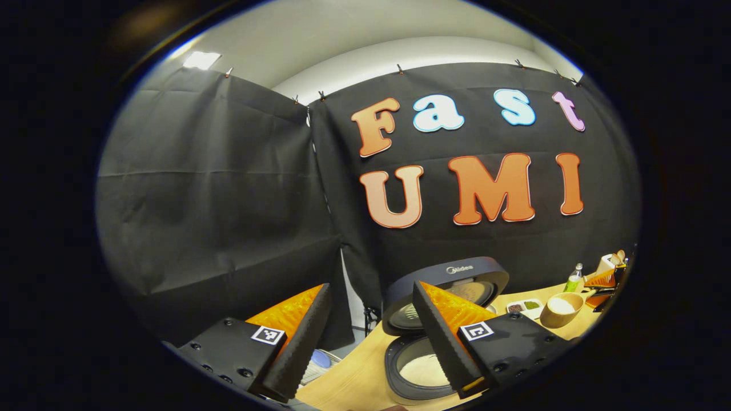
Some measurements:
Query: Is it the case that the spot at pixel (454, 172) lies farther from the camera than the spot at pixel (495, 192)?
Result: yes
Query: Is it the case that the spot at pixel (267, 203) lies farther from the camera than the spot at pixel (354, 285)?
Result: no
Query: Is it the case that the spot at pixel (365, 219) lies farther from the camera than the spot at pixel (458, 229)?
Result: yes
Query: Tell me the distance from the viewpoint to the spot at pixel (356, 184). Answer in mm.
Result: about 1030 mm
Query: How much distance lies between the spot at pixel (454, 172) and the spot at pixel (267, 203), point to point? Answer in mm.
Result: about 805 mm
